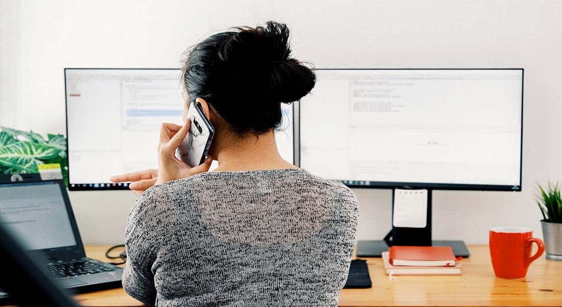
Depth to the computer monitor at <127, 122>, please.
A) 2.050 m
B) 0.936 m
A) 2.050 m

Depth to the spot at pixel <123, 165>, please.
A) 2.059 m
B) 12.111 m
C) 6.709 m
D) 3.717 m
A) 2.059 m

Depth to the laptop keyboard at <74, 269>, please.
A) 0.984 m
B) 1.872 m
B) 1.872 m

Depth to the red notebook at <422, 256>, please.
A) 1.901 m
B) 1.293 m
A) 1.901 m

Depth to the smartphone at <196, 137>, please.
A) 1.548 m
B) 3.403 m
A) 1.548 m

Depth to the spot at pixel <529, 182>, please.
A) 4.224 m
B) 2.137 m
B) 2.137 m

